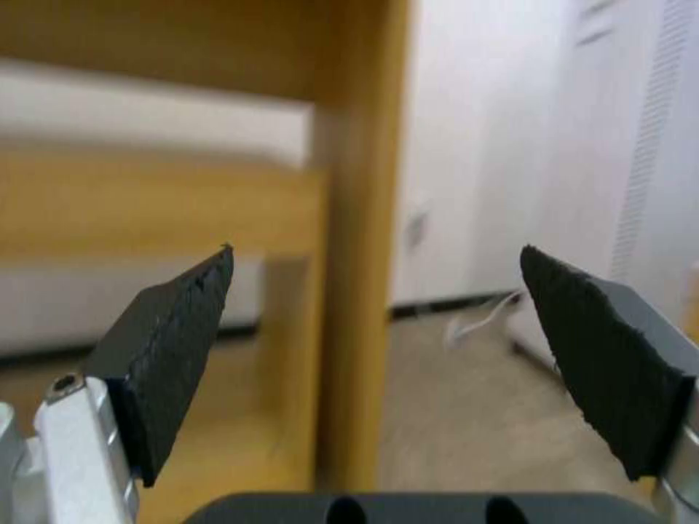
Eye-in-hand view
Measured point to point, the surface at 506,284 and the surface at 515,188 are 0.330 metres apart.
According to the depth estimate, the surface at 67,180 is 0.385 metres from the camera.
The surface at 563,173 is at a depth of 1.008 metres.
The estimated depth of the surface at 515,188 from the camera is 1.514 metres.
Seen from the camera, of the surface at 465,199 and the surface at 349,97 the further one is the surface at 465,199.
